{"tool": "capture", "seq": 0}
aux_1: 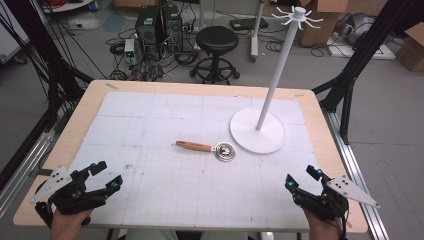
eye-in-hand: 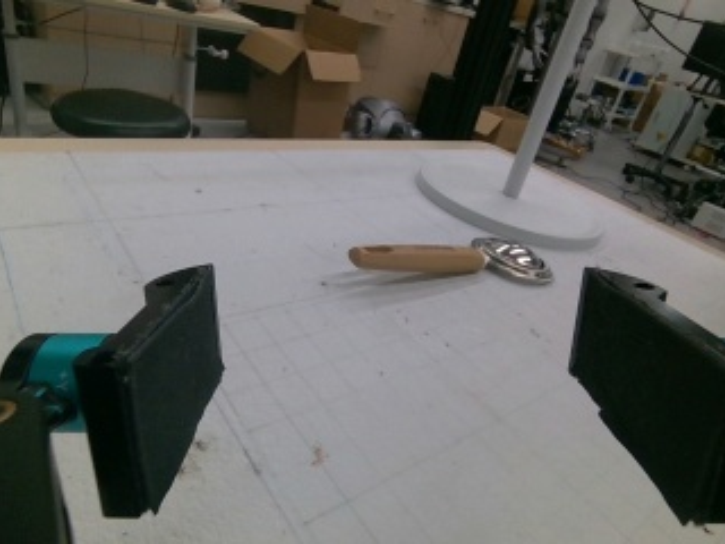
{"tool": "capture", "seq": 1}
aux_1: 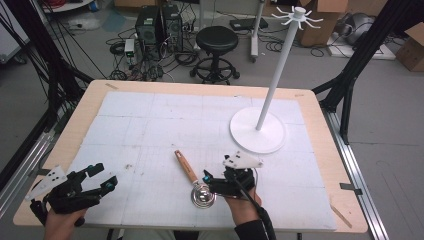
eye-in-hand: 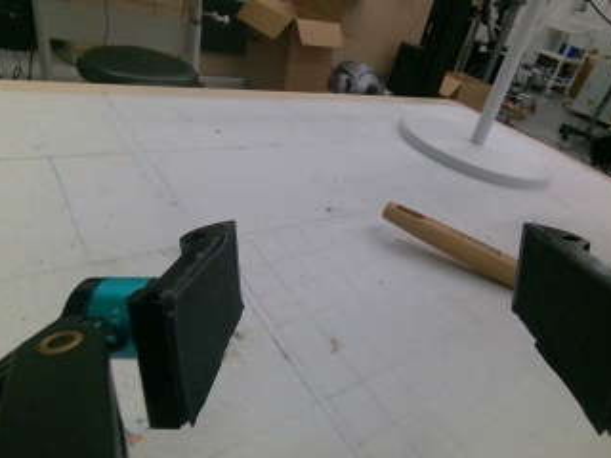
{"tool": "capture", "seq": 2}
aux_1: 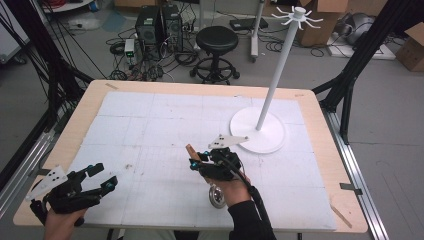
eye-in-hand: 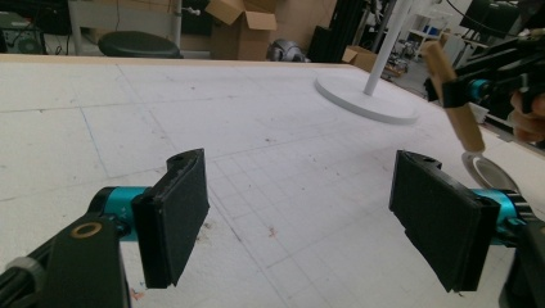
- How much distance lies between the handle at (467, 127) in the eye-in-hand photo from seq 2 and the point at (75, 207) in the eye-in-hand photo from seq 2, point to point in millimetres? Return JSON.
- {"estimate_mm": 327}
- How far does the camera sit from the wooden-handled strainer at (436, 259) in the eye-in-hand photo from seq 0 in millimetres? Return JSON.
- {"estimate_mm": 355}
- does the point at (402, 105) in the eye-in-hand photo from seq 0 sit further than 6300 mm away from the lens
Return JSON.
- {"estimate": false}
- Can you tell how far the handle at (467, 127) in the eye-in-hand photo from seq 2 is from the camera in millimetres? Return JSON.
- {"estimate_mm": 253}
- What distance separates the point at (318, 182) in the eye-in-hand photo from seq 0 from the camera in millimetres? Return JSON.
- {"estimate_mm": 481}
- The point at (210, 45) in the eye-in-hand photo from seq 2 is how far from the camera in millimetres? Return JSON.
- {"estimate_mm": 2617}
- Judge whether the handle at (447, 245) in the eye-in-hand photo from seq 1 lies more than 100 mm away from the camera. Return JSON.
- {"estimate": true}
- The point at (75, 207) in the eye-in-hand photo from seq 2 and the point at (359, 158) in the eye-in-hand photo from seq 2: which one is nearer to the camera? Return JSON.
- {"estimate": "point at (75, 207) in the eye-in-hand photo from seq 2"}
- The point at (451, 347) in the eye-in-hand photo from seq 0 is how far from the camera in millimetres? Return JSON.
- {"estimate_mm": 298}
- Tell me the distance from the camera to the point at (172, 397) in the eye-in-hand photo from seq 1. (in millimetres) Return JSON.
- {"estimate_mm": 71}
